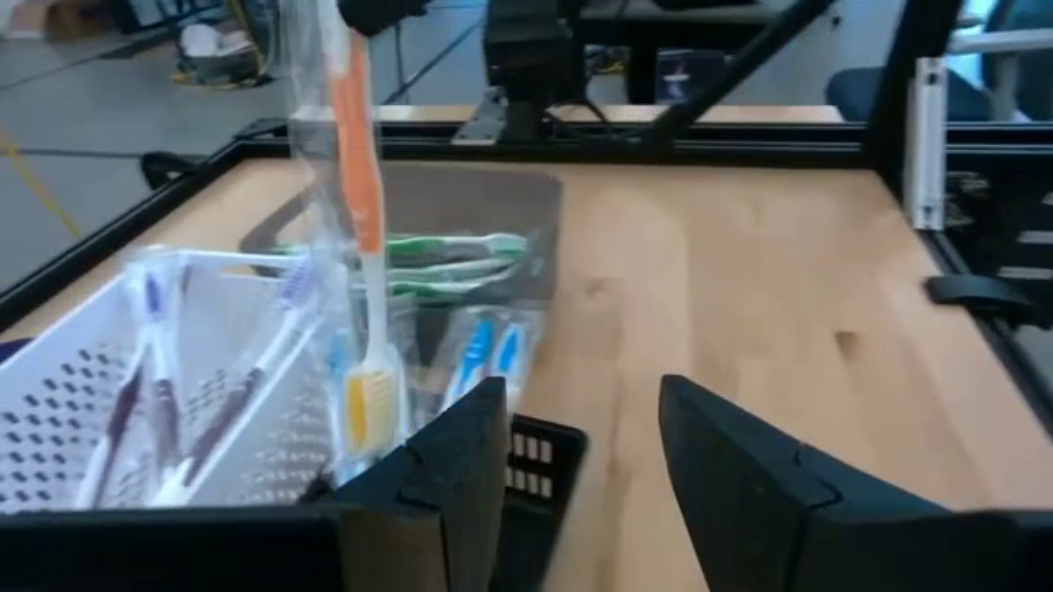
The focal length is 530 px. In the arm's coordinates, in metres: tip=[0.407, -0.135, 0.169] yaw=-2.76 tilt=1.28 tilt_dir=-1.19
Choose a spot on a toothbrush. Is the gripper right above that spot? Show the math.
Toothbrush: pixel (477, 351)
Where the gripper would land: below the image
Error right in the image ≈ -0.038 m
Error up in the image ≈ 0.122 m
Image right, in the arm's axes = (cos(yaw), sin(yaw)) = (cos(-2.76), sin(-2.76)) = (-0.928, -0.372)
Image up, in the arm's axes = (-sin(yaw), cos(yaw)) = (0.372, -0.928)
Move = error right × image right + error up × image up = -0.038 × (-0.928, -0.372) + 0.122 × (0.372, -0.928) = (0.081, -0.099) m
Target = tip + move = (0.407, -0.135) + (0.081, -0.099) = (0.488, -0.234) m
Distance to move = √(0.081² + (-0.099)²) = 0.128 m
Lined up (within 0.02 m)? 0.128 ≥ 0.02, so no
